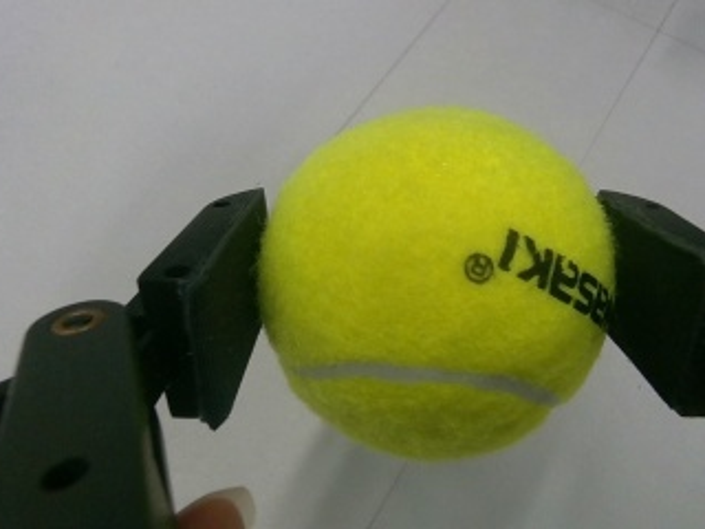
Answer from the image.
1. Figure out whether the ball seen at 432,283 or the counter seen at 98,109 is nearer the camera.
The ball is closer to the camera.
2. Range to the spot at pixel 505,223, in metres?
The camera is 0.077 m from the spot at pixel 505,223.
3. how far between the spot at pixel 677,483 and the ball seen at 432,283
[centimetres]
approx 13.5 cm
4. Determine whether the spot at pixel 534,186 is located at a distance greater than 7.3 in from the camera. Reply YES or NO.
NO
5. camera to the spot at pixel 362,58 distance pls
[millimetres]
212 mm.
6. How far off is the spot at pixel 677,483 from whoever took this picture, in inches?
The camera is 5.7 in from the spot at pixel 677,483.
